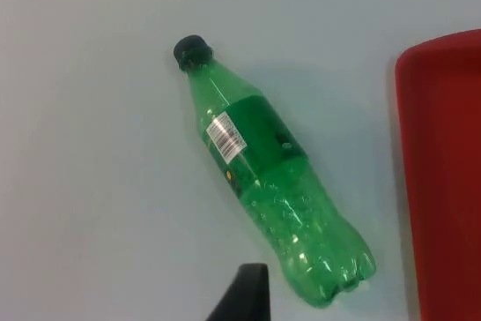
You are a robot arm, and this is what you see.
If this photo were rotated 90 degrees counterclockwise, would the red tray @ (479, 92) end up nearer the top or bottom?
top

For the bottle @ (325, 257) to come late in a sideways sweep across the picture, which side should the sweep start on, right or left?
left

